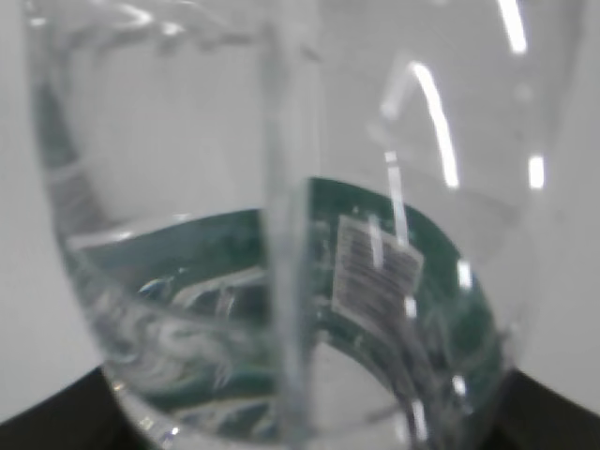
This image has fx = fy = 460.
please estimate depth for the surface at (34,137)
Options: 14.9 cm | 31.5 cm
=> 31.5 cm
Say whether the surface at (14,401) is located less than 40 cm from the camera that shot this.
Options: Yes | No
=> Yes
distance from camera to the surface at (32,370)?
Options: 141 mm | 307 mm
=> 307 mm
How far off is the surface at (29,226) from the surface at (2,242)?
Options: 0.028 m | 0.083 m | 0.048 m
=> 0.028 m
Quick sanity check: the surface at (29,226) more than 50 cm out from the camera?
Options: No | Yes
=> No
